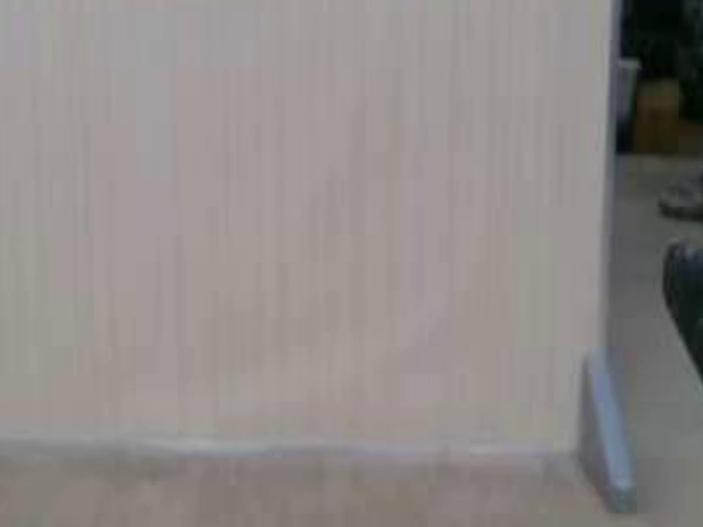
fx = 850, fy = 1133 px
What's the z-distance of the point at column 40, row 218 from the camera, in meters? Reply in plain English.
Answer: The depth is 1.095m.
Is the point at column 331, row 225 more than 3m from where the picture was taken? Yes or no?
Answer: no
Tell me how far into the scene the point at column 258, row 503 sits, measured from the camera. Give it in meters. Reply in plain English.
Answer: The depth is 1.025m.
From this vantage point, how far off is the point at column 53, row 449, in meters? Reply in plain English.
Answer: 1.134m.
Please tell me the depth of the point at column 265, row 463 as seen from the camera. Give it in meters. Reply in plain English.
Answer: That's 1.121m.
